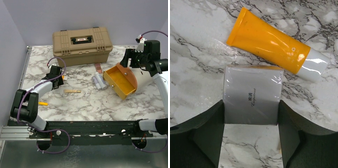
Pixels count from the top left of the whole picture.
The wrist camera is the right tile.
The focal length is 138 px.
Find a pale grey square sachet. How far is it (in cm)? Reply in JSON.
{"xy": [251, 94], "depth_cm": 13.2}
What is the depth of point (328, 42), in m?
0.172
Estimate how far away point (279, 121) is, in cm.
13.0
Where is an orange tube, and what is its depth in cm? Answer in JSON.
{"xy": [267, 42], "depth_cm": 15.4}
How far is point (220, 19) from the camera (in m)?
0.164
